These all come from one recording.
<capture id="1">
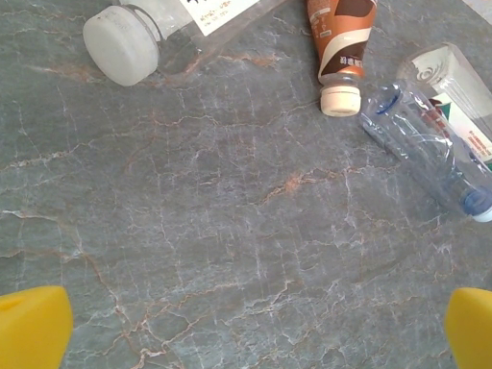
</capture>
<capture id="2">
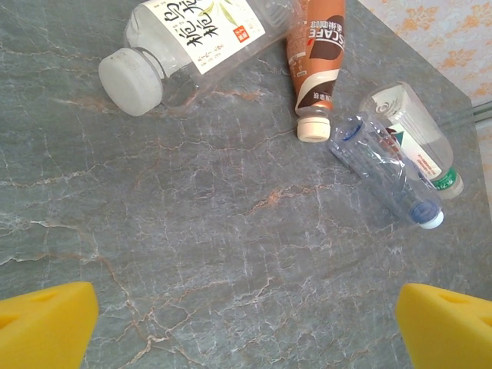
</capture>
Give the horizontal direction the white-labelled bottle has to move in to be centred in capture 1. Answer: left
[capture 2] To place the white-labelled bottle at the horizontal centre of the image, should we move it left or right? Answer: left
